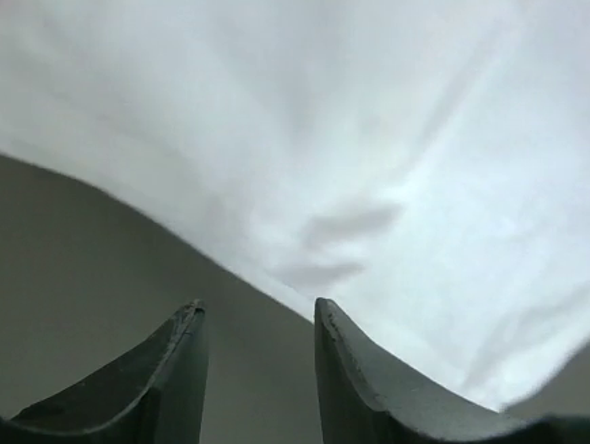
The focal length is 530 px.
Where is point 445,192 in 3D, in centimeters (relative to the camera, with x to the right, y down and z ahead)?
(6.1, -1.2, 22.0)

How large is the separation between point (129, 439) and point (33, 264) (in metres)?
0.212

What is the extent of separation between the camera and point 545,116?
0.674ft

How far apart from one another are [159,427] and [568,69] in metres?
0.188

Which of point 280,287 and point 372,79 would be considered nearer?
point 372,79

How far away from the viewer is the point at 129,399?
7.6 centimetres

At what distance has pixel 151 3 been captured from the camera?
195mm

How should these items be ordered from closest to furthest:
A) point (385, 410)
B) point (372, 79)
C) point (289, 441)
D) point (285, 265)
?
point (385, 410), point (372, 79), point (285, 265), point (289, 441)

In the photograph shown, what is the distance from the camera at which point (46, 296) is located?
0.835 feet

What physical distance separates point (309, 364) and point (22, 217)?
154mm

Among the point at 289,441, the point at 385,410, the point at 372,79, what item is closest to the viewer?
the point at 385,410

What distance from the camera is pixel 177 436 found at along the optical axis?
94mm

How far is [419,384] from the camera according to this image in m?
0.088

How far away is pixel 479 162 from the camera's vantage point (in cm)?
21.4

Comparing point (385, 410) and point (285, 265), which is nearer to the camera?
point (385, 410)

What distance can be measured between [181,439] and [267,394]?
0.180 metres

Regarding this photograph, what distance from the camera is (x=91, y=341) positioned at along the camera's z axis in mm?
265

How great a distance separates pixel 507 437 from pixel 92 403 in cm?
5.8

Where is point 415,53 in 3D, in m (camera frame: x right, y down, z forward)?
(0.043, -0.061, 0.198)

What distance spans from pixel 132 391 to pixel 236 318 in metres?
0.174

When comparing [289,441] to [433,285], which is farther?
[289,441]

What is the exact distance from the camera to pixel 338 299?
0.245 metres

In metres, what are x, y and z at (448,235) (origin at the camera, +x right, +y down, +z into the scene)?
(0.064, 0.006, 0.228)
